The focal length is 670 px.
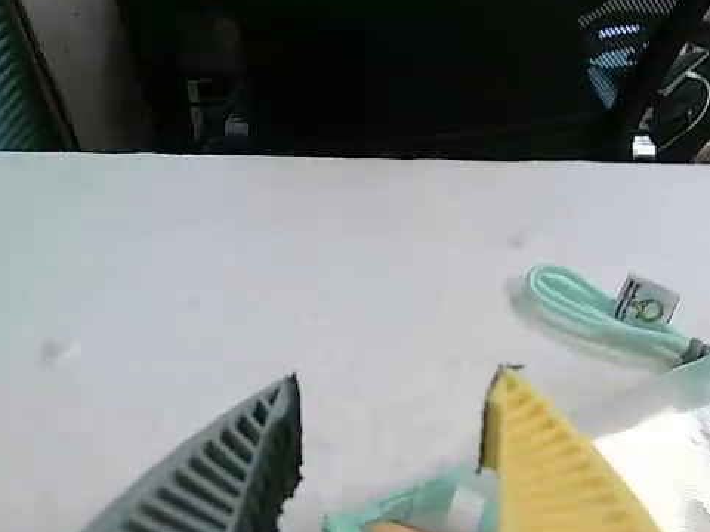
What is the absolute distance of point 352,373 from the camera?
344 mm

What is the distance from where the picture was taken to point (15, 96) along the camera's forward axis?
1.014 m

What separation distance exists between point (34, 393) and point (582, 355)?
0.921 feet

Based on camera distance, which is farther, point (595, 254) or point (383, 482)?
point (595, 254)

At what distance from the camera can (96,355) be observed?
345mm

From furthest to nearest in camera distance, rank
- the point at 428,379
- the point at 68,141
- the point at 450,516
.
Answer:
the point at 68,141 > the point at 428,379 > the point at 450,516

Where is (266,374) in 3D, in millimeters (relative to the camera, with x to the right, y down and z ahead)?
(-45, 56, 340)

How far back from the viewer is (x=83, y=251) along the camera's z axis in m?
0.408

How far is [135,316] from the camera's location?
36.7 centimetres

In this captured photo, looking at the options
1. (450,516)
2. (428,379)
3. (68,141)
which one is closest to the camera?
(450,516)

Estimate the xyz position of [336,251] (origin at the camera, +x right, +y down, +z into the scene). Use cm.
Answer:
(-1.2, -0.9, 42.2)

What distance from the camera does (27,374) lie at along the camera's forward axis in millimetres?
332

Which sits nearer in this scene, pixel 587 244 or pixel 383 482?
pixel 383 482

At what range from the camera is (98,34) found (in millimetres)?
1205

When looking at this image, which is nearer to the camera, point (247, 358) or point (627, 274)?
point (247, 358)

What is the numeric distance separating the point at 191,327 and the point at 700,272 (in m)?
0.312

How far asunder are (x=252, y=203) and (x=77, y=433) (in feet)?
0.664

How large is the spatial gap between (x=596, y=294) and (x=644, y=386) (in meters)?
0.067

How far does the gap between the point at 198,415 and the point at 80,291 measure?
118 mm

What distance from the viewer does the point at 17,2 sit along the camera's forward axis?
999mm

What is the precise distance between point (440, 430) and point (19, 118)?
3.144ft

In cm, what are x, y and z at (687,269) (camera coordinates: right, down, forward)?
(20.8, 0.2, 42.4)

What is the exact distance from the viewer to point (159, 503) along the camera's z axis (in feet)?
0.299
